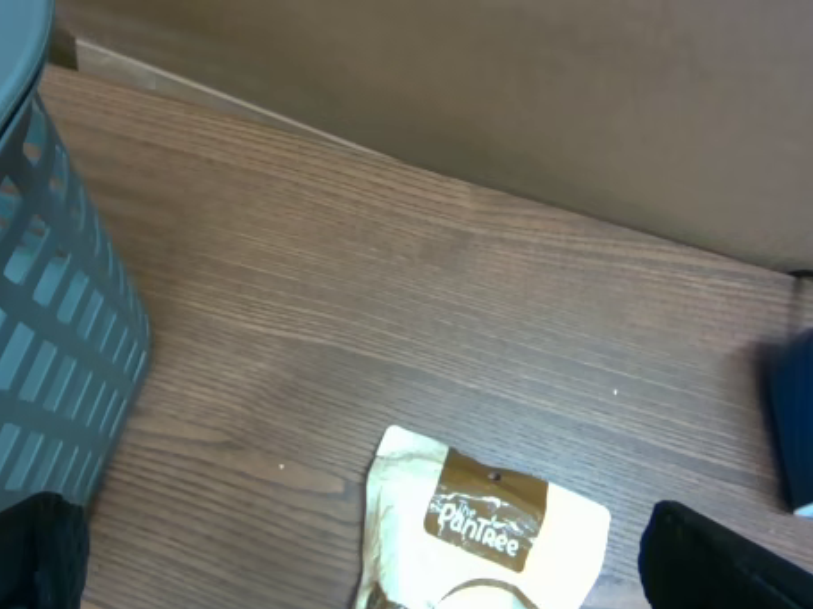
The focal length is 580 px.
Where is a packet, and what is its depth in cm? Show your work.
Pixel: (485, 538)
Endpoints: (366, 533), (598, 574)
Span in pixels = √((598 - 366)² + (574 - 533)²) = 236 px
True span ≈ 14.8 cm
Distance = focal length · true span / span in pixels = 580 · 14.8 / 236 = 36.4 cm
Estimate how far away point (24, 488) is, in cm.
26.0
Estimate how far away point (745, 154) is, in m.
0.365
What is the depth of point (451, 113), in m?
0.432
